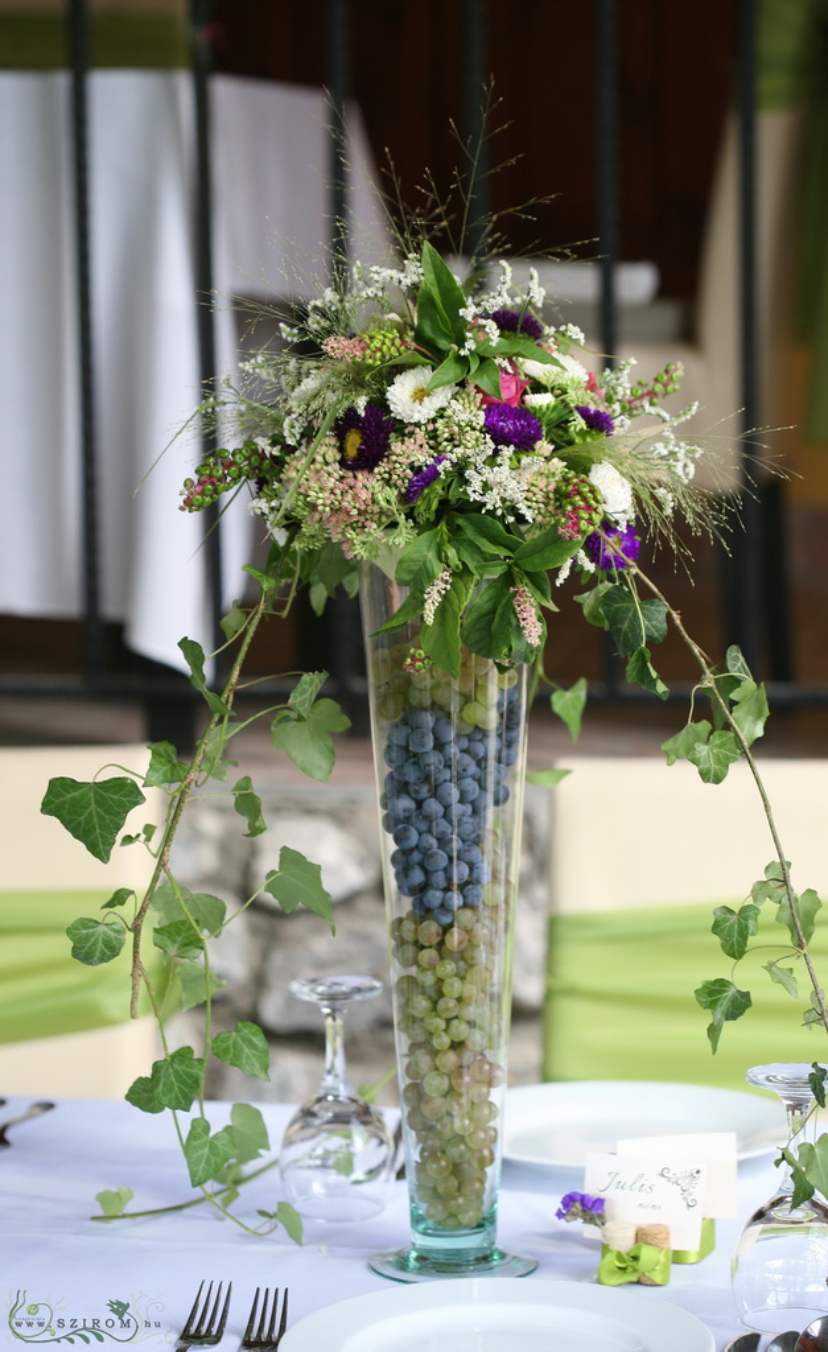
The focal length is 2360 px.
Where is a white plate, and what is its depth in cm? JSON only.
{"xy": [627, 1116], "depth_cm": 202.1}
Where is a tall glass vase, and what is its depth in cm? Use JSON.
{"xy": [447, 926], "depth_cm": 164.6}
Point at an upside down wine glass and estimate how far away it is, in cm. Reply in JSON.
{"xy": [336, 1122], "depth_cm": 180.6}
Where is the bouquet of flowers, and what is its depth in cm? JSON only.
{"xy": [453, 456], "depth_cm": 159.0}
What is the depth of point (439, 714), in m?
1.65
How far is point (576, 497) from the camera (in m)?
1.58
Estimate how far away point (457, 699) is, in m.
1.65
